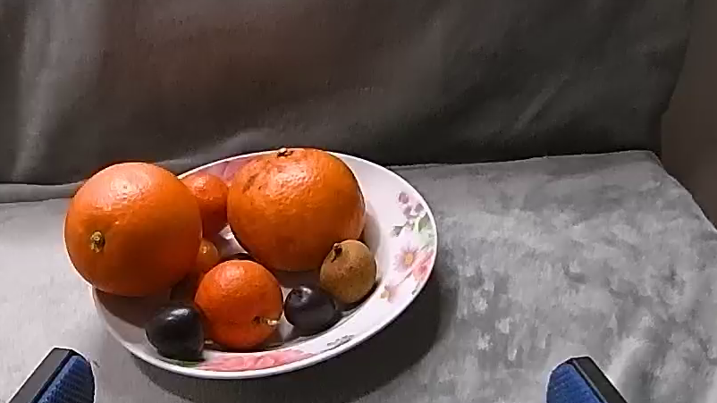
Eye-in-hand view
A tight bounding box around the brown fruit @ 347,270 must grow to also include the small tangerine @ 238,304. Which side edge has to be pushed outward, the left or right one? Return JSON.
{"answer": "left"}
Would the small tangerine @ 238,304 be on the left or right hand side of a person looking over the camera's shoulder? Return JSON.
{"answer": "left"}
